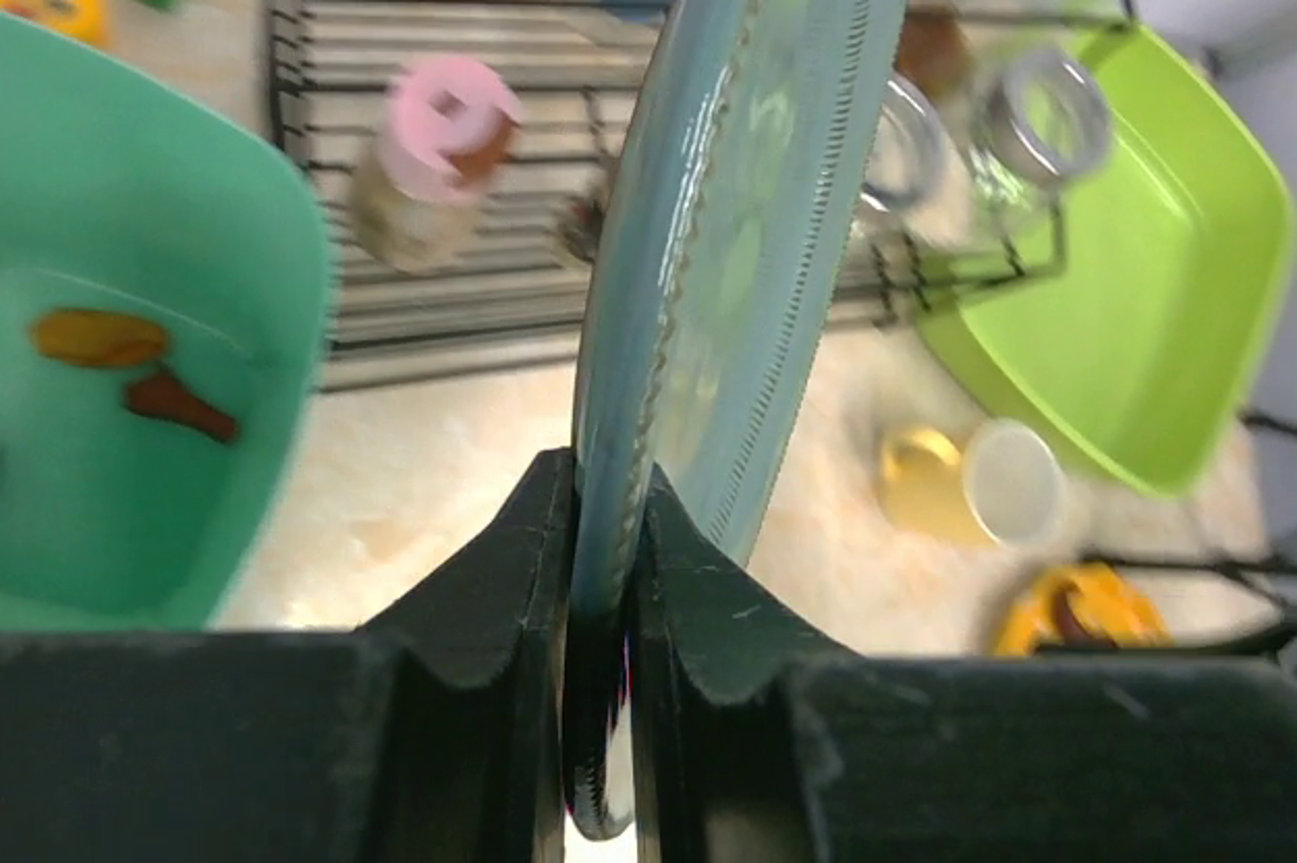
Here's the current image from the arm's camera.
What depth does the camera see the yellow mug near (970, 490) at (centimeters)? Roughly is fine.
~56 cm

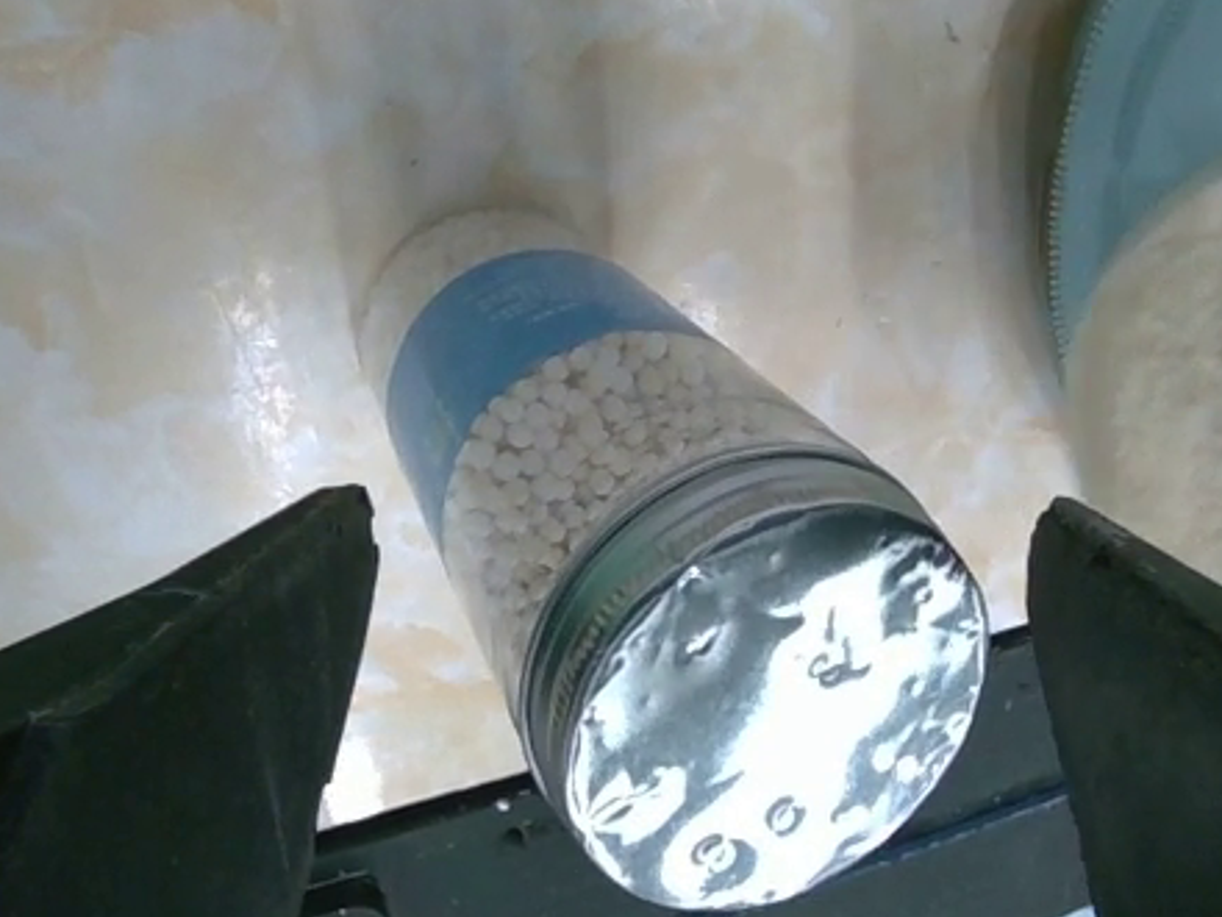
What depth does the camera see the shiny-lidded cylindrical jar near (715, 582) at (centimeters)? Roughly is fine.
~13 cm

